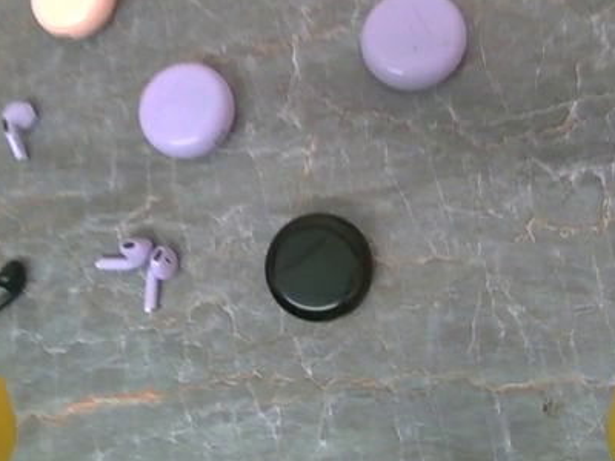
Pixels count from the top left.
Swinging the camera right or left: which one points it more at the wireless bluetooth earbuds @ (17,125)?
left

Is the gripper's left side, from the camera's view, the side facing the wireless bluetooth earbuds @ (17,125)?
yes

